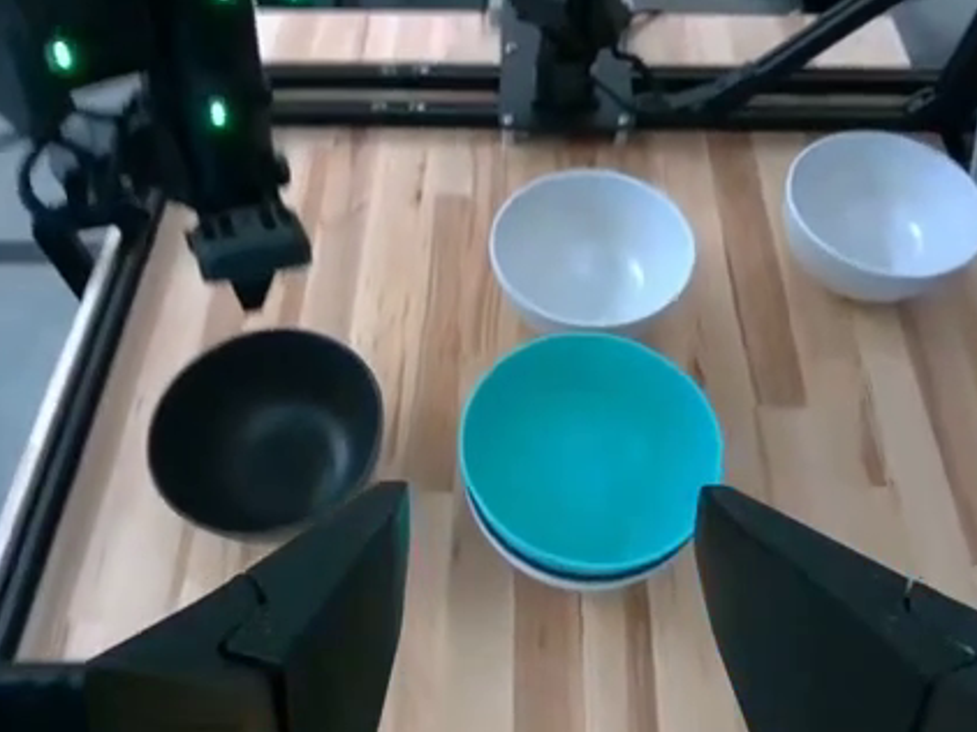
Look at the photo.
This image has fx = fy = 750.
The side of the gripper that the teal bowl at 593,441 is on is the right.
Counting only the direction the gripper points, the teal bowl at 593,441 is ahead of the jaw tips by 351 millimetres.
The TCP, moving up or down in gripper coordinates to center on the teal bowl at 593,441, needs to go 142 millimetres down.
